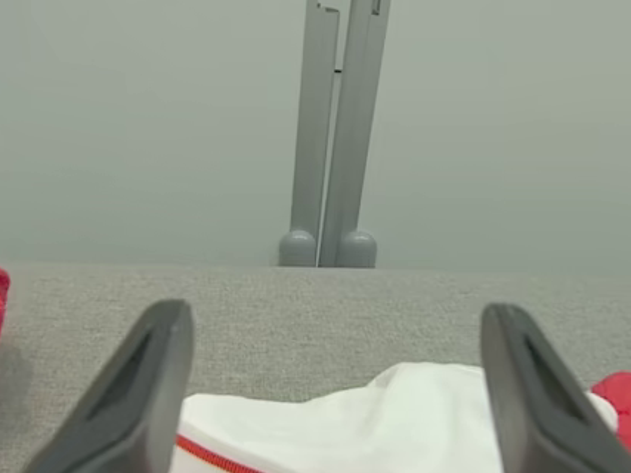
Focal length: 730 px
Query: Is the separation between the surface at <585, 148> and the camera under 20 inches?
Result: No
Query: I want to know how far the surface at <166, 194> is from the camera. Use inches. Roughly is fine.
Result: 29 inches
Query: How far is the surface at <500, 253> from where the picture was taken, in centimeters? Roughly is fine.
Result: 83 centimeters
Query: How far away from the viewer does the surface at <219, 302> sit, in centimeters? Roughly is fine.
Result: 40 centimeters
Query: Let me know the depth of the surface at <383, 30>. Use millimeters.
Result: 705 millimeters
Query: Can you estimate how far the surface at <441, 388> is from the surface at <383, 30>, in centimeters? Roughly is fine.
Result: 51 centimeters
